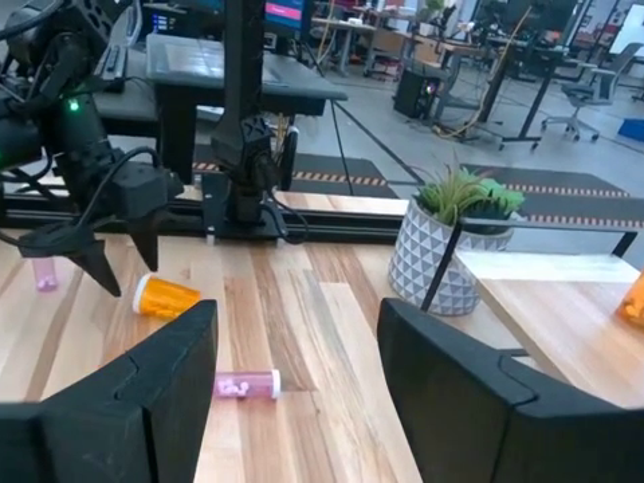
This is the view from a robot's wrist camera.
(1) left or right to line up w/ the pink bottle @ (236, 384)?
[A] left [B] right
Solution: [A]
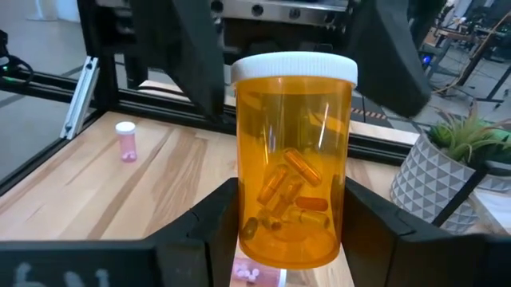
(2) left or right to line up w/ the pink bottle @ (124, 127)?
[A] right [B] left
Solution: [B]
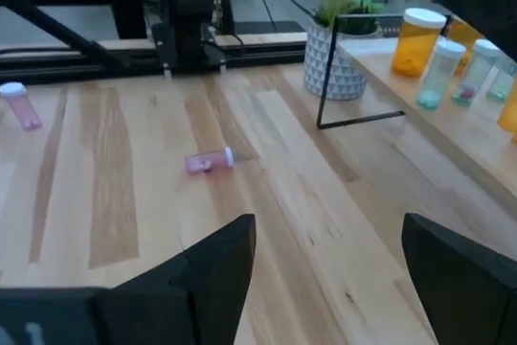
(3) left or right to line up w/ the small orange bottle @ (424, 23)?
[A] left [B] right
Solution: [B]
